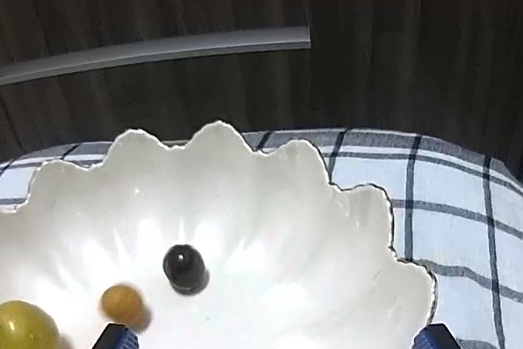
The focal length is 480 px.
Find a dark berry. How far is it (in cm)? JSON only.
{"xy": [184, 267], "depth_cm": 28.5}
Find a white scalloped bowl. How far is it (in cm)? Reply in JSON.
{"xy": [363, 223], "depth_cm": 25.8}
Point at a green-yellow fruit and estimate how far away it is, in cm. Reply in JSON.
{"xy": [21, 339], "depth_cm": 22.5}
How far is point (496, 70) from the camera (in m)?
0.768
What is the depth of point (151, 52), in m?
0.754
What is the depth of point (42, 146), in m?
0.885
